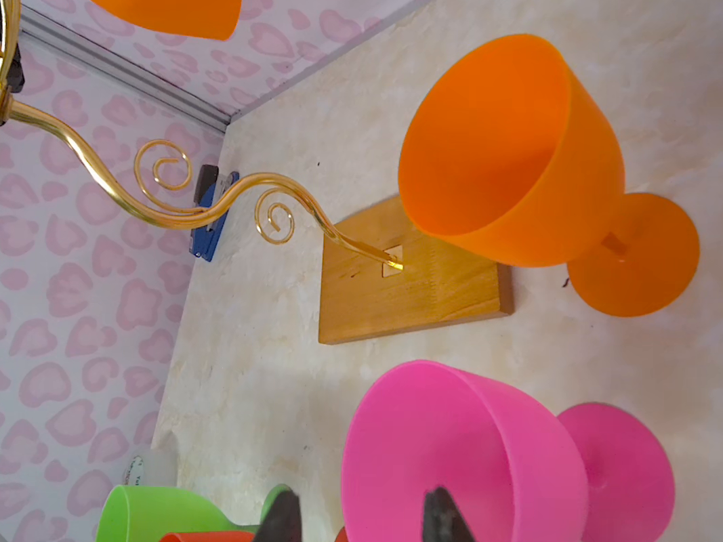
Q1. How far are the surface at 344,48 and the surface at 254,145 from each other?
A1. 22.4 cm

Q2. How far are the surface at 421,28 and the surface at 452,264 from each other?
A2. 28.6 cm

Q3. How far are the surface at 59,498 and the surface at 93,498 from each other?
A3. 5.1 cm

